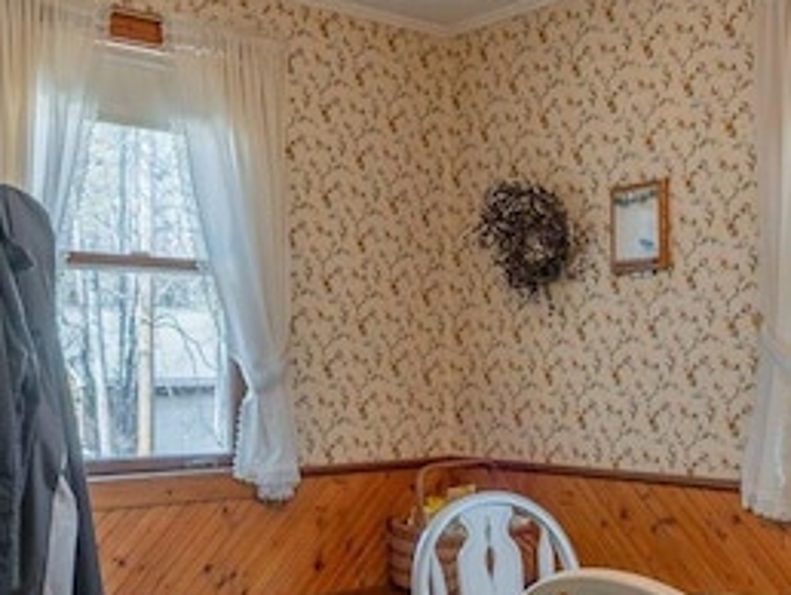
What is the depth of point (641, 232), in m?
3.29
